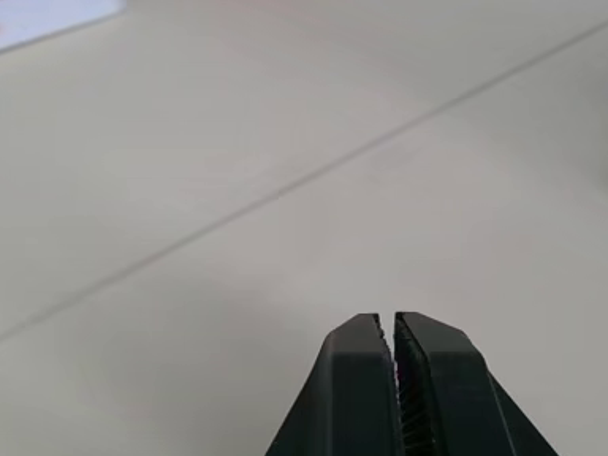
range offset the surface at column 434, row 152 behind the surface at column 40, row 339	53 mm
estimated 3D distance, the surface at column 40, row 339 to the surface at column 434, row 152	171 mm
closer: the surface at column 7, row 342 or the surface at column 197, row 230	The surface at column 7, row 342
true distance the surface at column 453, row 368 to the surface at column 197, row 230	189 mm
the surface at column 453, row 368 distance to camera	73 mm
depth of the surface at column 482, row 102	295 mm
